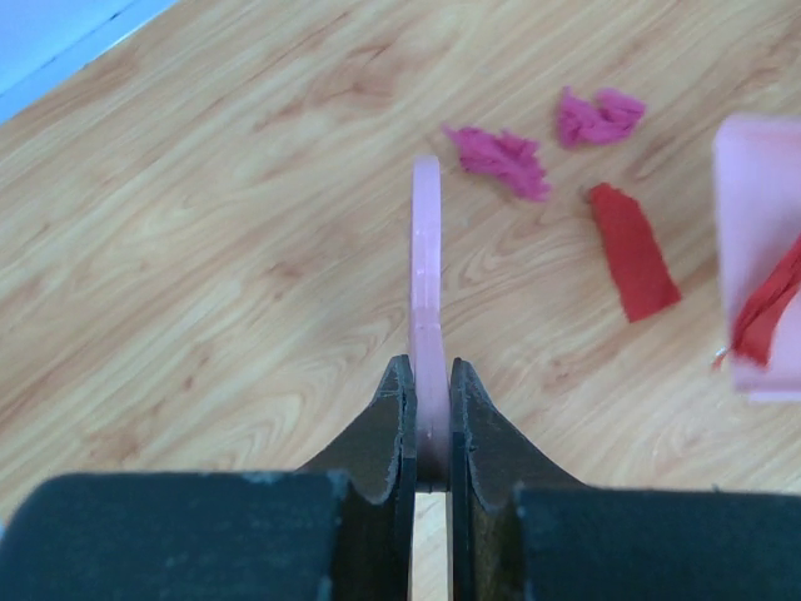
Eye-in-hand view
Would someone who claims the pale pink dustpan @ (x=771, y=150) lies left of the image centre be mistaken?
yes
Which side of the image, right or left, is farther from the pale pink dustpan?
left
